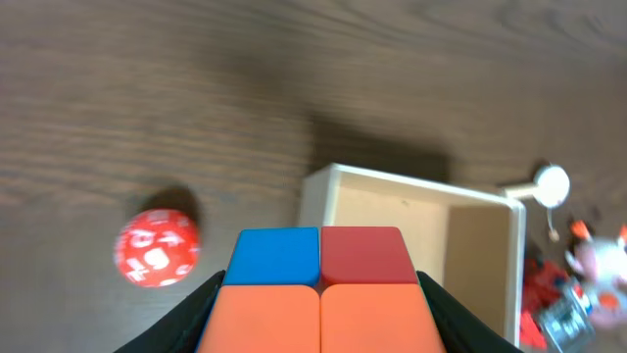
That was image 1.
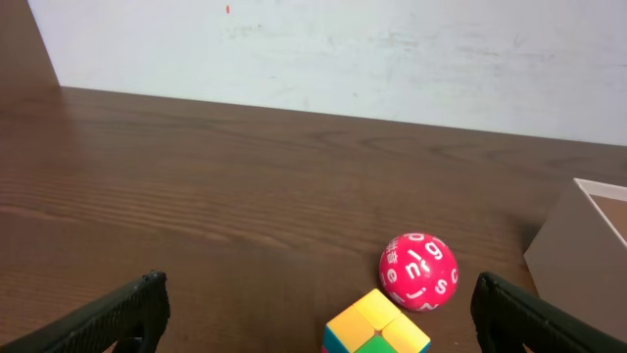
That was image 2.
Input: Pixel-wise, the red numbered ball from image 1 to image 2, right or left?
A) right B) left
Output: A
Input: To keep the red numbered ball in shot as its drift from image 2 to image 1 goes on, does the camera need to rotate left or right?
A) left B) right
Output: A
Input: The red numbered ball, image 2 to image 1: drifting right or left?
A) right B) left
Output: B
